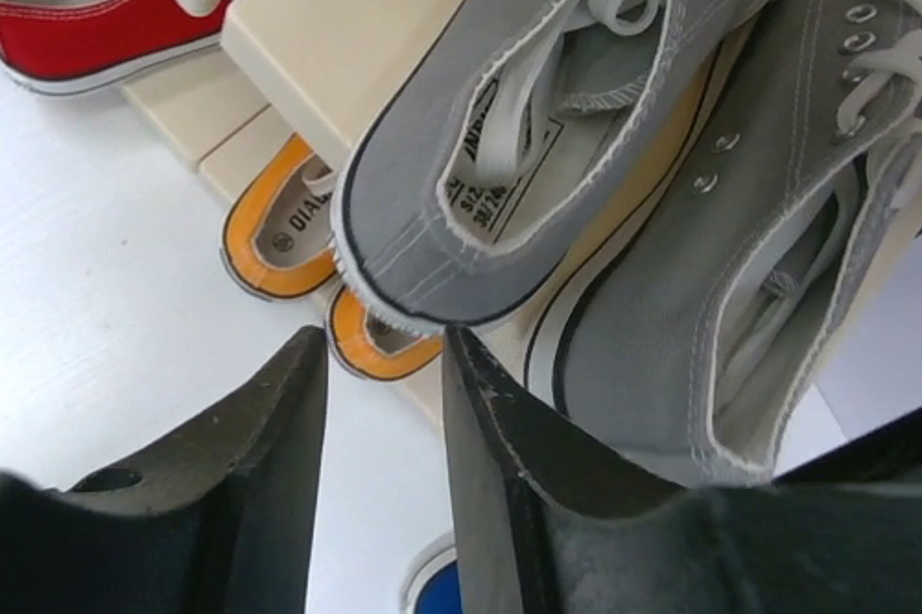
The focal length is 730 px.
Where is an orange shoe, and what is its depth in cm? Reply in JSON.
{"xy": [371, 349], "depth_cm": 35.0}
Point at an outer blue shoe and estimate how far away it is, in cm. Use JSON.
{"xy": [432, 611], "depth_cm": 39.8}
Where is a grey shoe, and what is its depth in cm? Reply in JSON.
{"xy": [555, 76], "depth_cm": 18.2}
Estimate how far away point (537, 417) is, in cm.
9.5
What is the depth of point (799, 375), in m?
0.18
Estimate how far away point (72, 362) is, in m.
0.40
